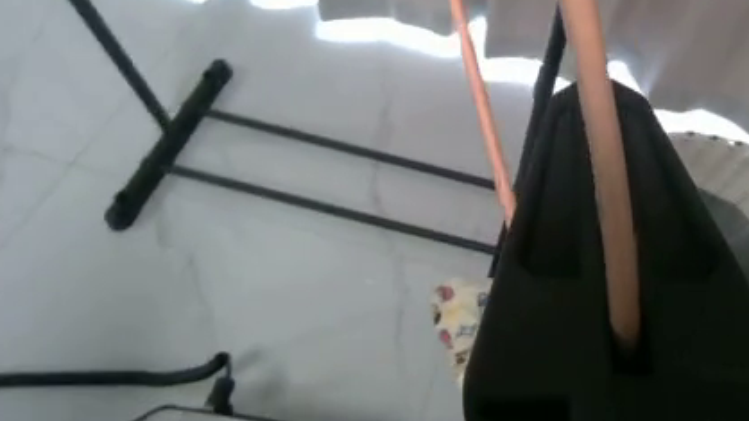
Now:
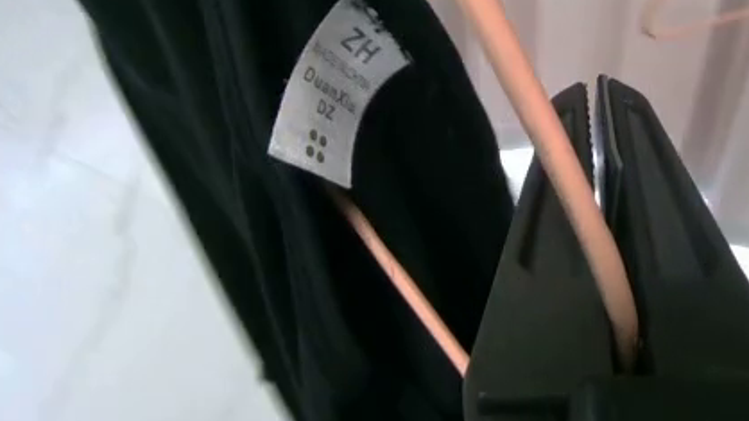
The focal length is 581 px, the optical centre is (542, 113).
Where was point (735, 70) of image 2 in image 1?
out of view
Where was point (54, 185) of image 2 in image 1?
out of view
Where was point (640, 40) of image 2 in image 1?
out of view
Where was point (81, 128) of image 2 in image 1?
out of view
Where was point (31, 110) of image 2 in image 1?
out of view
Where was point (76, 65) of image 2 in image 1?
out of view
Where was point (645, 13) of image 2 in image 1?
out of view
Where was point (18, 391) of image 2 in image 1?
out of view
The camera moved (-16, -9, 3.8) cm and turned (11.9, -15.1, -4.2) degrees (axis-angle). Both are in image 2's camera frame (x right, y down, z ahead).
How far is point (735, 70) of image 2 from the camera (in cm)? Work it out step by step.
In image 1: out of view, so can't triangulate
Depth ≈ 106.7 cm
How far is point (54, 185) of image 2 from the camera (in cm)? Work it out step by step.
In image 1: out of view, so can't triangulate
Depth ≈ 141.0 cm
